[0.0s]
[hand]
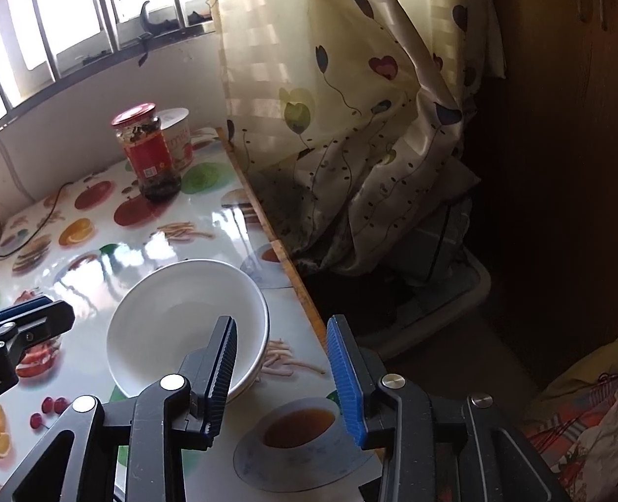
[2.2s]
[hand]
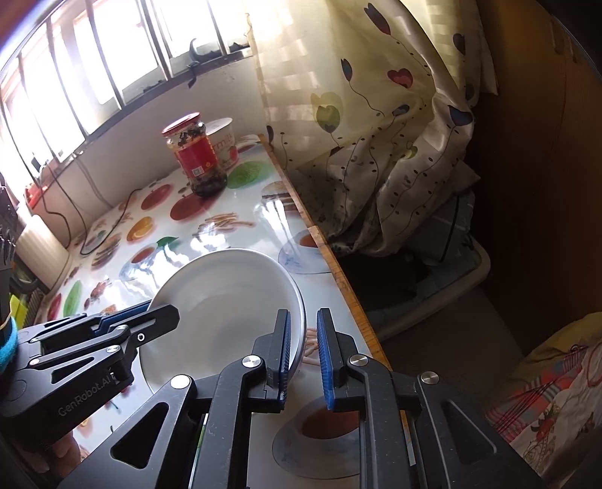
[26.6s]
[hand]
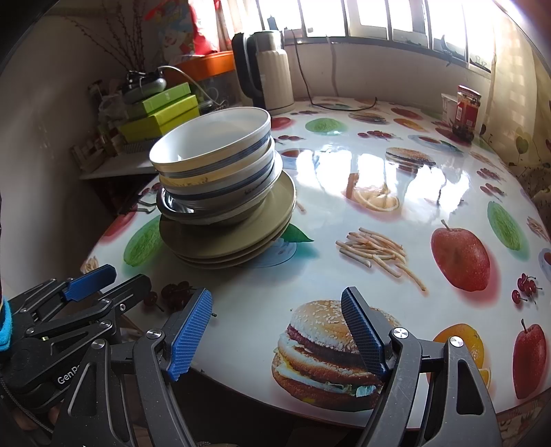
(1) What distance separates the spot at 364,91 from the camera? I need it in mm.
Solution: about 536 millimeters
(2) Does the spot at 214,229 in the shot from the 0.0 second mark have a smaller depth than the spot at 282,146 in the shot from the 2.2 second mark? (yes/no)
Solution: yes
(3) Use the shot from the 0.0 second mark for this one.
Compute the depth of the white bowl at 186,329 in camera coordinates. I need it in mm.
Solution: about 197 millimeters
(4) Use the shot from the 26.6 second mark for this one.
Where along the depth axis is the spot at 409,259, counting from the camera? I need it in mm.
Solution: about 166 millimeters
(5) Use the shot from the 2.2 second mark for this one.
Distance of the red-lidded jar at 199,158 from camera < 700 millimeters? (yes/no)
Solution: yes
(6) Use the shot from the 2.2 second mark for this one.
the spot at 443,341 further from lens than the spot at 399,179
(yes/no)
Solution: yes
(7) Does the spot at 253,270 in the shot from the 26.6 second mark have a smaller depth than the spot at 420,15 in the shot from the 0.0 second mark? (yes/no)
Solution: yes
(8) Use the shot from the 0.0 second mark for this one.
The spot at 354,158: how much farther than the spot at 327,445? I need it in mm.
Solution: about 295 millimeters
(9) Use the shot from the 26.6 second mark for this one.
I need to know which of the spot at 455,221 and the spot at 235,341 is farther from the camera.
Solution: the spot at 455,221
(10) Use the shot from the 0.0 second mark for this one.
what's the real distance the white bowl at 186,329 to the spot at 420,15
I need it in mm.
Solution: about 735 millimeters
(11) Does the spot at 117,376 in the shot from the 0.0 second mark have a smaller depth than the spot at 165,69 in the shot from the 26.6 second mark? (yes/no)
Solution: yes
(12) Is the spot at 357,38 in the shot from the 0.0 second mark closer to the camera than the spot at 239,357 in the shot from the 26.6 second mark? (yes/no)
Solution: no
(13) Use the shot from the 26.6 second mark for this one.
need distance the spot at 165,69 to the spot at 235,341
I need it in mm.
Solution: about 698 millimeters
